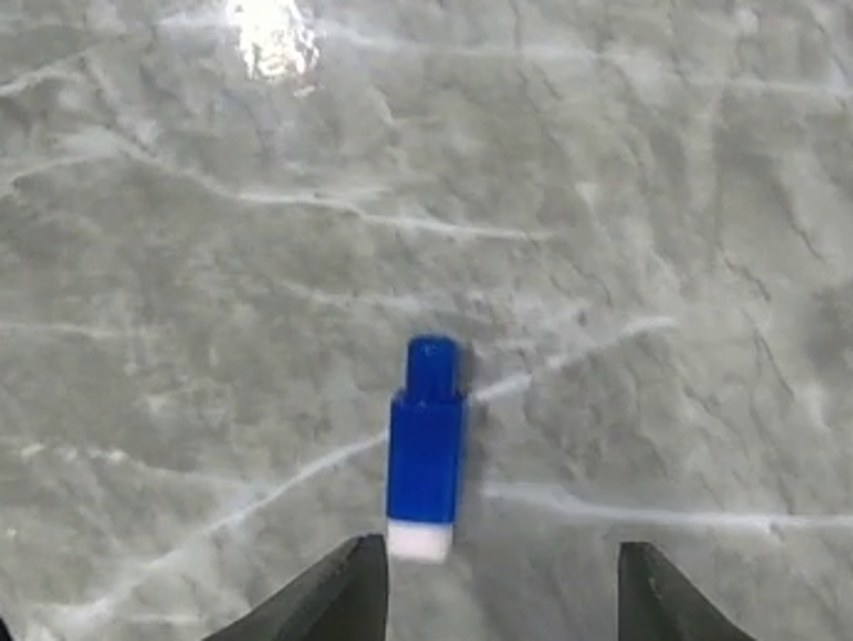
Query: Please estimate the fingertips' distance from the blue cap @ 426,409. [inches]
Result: 1.4 inches
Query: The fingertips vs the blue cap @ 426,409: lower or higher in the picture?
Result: lower
